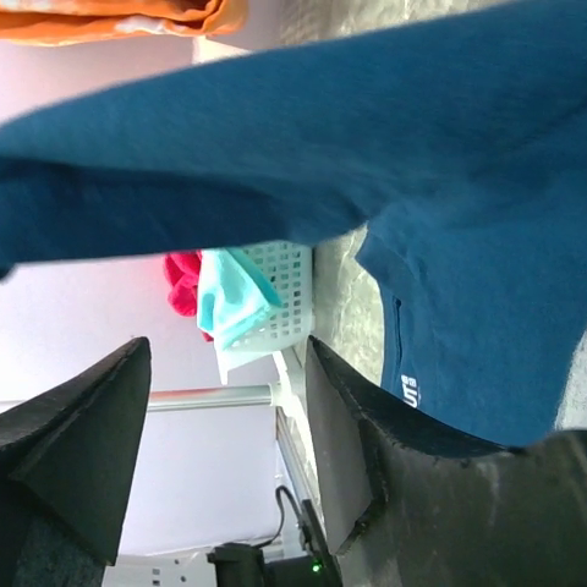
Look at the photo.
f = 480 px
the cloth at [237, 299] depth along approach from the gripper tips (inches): 7.6
